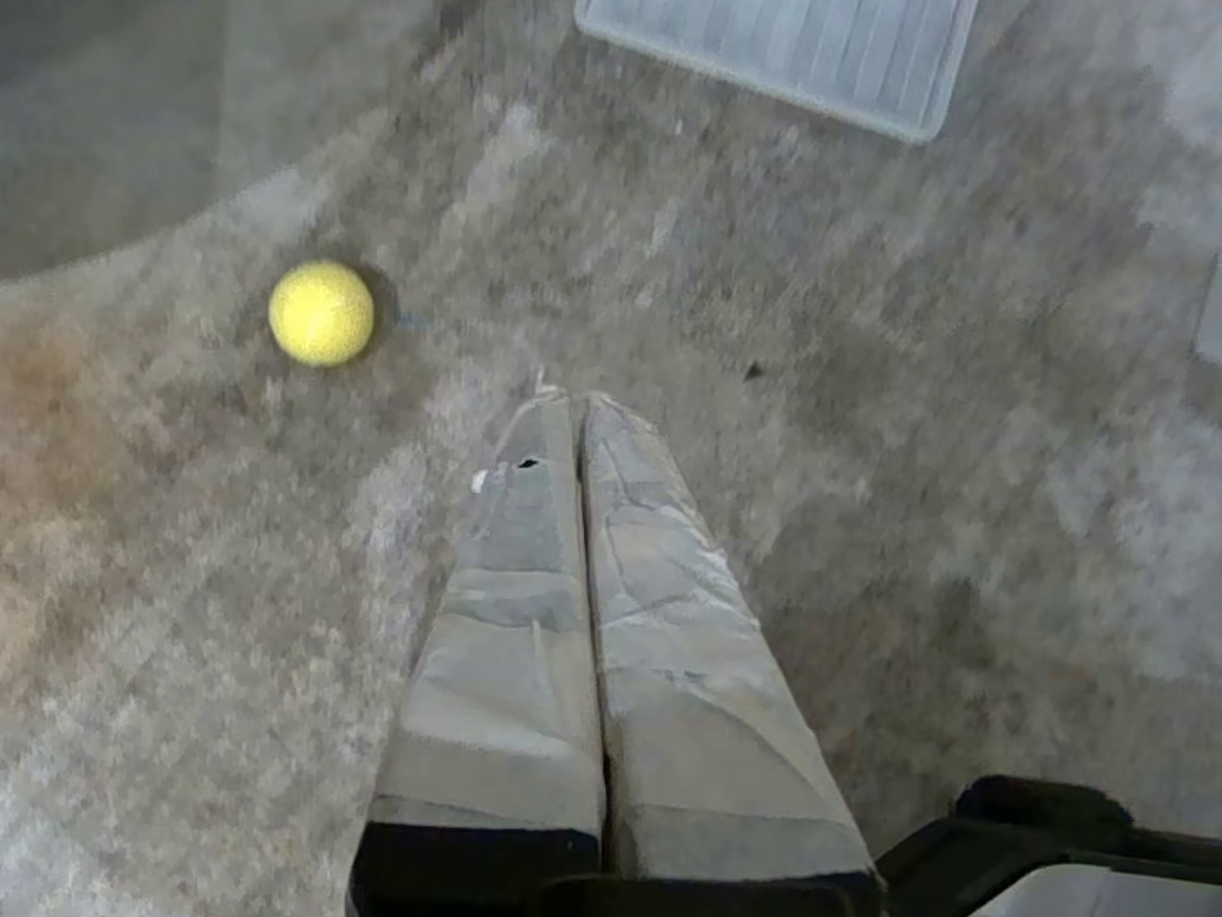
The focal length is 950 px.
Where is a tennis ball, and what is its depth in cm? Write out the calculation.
Location: (323, 298)
Edge pixels: (322, 261), (322, 366)
Size in pixels = 366 - 261 = 105 px
True size: about 6.6 cm
Distance from the camera = focal length * true size / size in pixels = 950 * 6.6 / 105 = 59.7 cm
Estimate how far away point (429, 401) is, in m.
0.65
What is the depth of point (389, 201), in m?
0.66
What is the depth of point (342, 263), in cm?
65.7
